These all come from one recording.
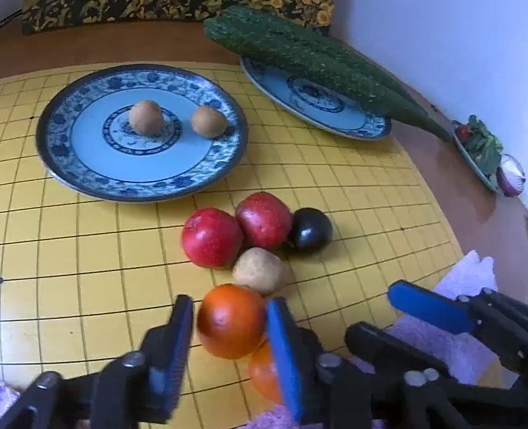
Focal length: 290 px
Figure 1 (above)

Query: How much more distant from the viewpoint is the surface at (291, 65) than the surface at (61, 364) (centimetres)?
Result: Something like 15.7 cm.
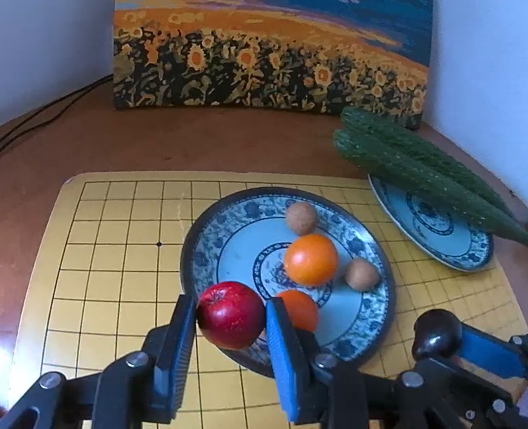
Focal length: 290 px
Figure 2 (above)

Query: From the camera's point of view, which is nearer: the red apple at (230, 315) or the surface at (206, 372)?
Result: The nearer one is the red apple at (230, 315).
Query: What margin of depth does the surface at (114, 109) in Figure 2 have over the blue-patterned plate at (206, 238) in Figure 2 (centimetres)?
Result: Approximately 12.2 cm.
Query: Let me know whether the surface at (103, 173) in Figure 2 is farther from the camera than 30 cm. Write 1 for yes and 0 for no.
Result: 0
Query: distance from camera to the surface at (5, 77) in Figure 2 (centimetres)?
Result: I'd estimate 23.1 cm.
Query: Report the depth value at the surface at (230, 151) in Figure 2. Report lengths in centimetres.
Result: About 28.9 cm.
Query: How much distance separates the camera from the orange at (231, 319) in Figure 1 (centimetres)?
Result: 11.1 cm from the camera.
